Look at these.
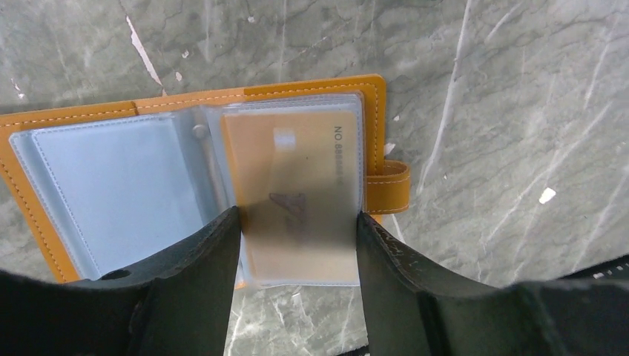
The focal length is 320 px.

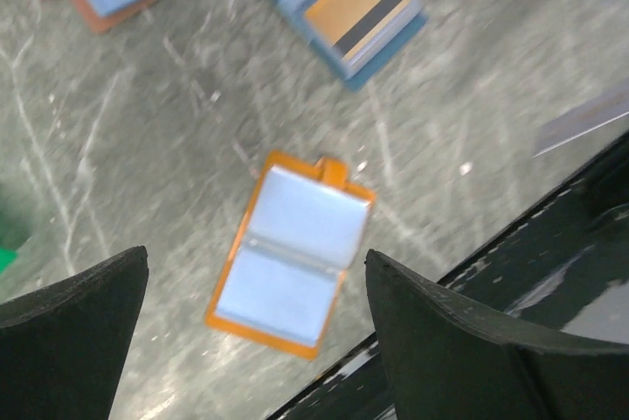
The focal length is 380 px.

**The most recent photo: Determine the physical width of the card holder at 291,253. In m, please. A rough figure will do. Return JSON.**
{"result_m": 0.10}

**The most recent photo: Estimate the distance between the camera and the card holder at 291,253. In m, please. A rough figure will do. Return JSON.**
{"result_m": 0.32}

